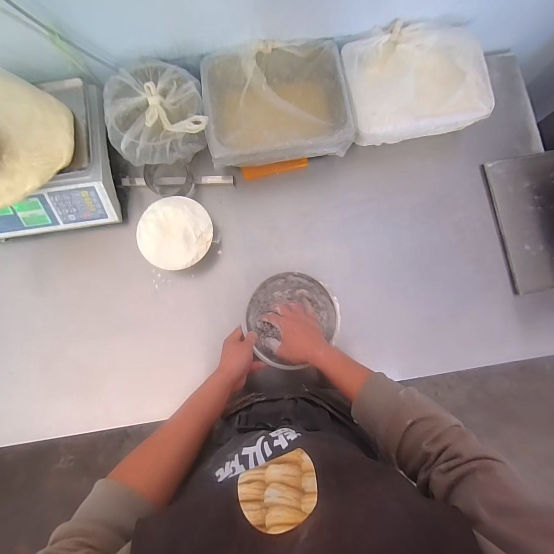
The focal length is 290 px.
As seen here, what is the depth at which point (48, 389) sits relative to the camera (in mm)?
725

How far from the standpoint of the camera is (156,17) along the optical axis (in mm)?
618

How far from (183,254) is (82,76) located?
1.498ft

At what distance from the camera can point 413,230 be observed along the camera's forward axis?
750 mm

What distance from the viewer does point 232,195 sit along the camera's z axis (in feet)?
2.45

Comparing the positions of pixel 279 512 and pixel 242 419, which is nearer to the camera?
pixel 279 512

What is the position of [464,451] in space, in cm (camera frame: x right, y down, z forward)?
(21.6, 20.1, 33.3)

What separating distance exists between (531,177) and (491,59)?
342 mm

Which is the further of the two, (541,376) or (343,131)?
(541,376)

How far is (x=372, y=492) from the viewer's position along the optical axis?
0.26m

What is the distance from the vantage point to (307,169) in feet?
2.48

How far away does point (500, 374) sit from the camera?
147.6 centimetres

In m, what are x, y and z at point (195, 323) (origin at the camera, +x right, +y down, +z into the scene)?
(-0.201, 0.114, 0.714)

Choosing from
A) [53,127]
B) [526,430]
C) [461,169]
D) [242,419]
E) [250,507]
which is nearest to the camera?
[250,507]

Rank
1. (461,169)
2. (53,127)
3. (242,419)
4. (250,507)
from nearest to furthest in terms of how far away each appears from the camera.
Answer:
(250,507) → (242,419) → (53,127) → (461,169)

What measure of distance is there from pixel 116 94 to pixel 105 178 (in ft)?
0.60

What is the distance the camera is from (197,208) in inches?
26.38

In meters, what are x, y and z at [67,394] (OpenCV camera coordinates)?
(-0.511, 0.287, 0.709)

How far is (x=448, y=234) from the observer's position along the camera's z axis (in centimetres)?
72.8

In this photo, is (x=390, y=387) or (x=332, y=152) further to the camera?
(x=332, y=152)

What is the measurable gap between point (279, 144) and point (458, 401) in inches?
59.46

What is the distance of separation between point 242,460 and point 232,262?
0.46 m

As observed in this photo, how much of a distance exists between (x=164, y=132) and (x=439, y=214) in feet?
2.24
